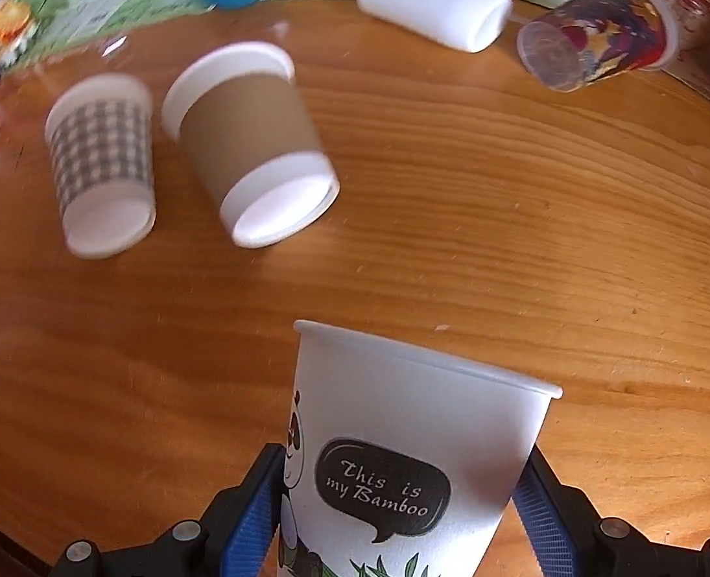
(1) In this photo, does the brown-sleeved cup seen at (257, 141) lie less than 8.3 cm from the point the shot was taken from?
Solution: Nope.
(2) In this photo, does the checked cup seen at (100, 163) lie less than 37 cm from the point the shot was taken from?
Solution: Yep.
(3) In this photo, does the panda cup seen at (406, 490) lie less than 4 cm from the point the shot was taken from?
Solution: Nope.
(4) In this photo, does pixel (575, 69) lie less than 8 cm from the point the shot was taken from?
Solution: Nope.
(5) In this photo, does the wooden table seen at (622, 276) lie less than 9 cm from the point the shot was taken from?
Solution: Nope.
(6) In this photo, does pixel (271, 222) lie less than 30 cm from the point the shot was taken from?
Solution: Yep.
